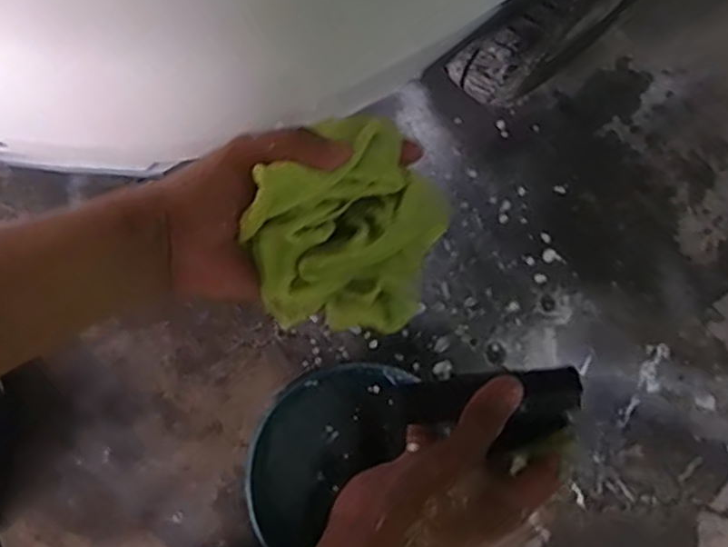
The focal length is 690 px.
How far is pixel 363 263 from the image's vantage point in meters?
0.400

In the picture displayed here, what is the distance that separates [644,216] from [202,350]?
88.1cm

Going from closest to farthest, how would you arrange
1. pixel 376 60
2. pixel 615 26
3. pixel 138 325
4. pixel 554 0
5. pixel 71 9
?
1. pixel 71 9
2. pixel 376 60
3. pixel 554 0
4. pixel 138 325
5. pixel 615 26

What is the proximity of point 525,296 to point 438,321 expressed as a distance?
0.169 metres

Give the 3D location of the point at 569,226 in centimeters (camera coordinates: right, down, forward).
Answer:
(39.7, -9.4, 138.1)

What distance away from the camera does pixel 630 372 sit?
1.322 m

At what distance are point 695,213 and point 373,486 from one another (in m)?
1.259

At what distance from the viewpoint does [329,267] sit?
391 millimetres

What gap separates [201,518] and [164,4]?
1.033m

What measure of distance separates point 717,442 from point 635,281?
0.329m

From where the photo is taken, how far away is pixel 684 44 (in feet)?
4.982

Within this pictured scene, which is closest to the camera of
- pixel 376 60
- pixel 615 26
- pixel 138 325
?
pixel 376 60

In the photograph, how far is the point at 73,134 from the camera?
1.669 feet

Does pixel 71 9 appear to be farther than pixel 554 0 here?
No

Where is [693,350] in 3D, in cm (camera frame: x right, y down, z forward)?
(63.1, 14.4, 141.1)

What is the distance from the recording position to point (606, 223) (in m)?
1.364

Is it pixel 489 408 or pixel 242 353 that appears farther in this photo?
pixel 242 353

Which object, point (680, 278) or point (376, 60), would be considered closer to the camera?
point (376, 60)

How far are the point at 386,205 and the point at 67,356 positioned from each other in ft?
3.133

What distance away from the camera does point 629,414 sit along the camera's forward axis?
1.365 m

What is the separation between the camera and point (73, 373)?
3.882ft

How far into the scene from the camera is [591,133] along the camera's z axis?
1.437 meters

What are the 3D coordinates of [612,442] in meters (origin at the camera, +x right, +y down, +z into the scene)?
(0.451, 0.307, 1.341)
